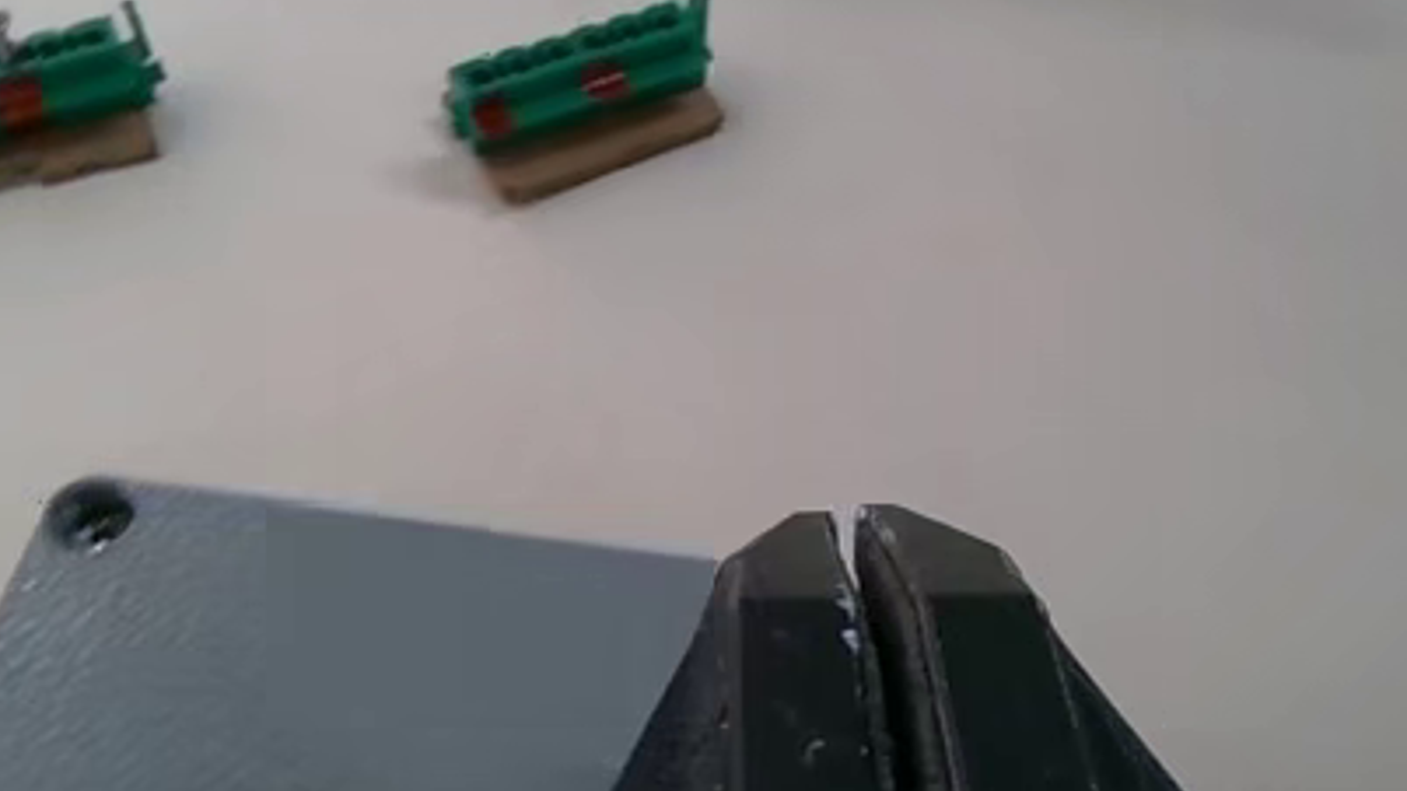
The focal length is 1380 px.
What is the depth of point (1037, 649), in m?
0.073
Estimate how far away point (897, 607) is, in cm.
7.9
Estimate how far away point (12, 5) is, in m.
0.260
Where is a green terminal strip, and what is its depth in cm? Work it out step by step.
Location: (523, 96)
Edges: (453, 118), (705, 33)
Size in the image = √((705 - 453)² + (118 - 33)²) = 266 px
True size ≈ 4.6 cm
Depth = focal length × true size / size in the image = 1380 × 4.6 / 266 = 23.9 cm
